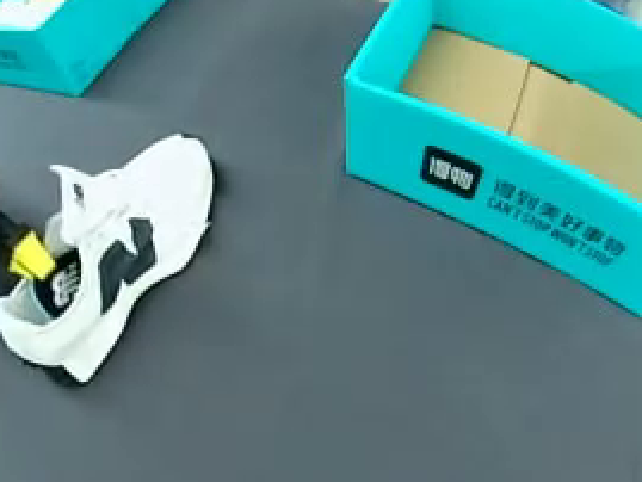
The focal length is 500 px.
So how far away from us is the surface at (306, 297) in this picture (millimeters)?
The distance between the lens and the surface at (306, 297) is 484 mm.
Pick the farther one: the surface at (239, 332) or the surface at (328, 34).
Of the surface at (239, 332) and the surface at (328, 34), the more remote from the camera is the surface at (328, 34).
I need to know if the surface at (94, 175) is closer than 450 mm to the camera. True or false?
false
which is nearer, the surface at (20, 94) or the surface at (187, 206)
In the depth comparison of the surface at (20, 94) and the surface at (187, 206), the closer one is the surface at (187, 206).
